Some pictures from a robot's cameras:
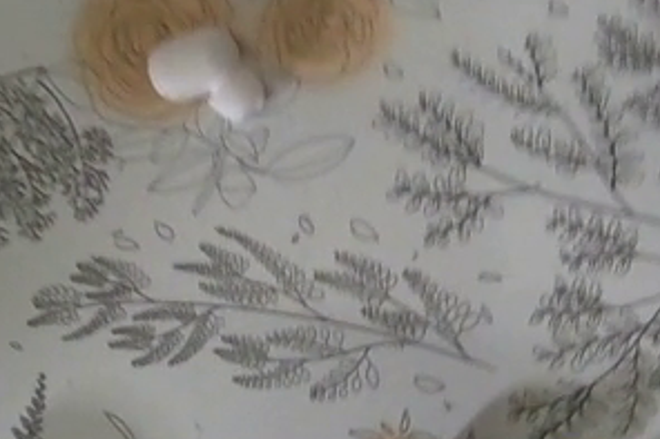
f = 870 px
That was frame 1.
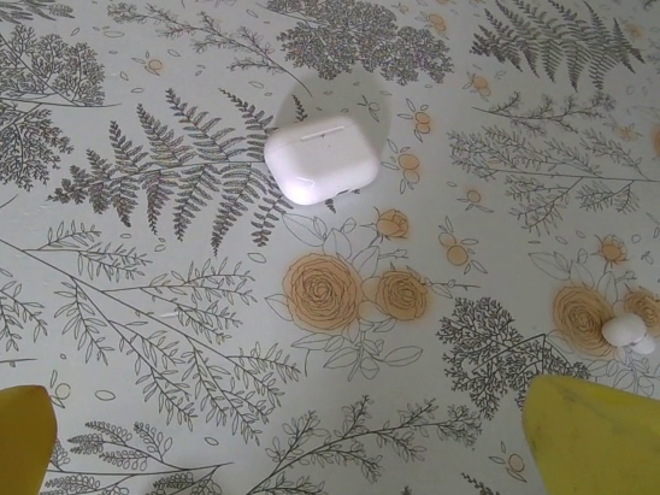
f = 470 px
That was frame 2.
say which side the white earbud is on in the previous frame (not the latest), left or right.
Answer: left
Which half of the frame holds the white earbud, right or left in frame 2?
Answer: right
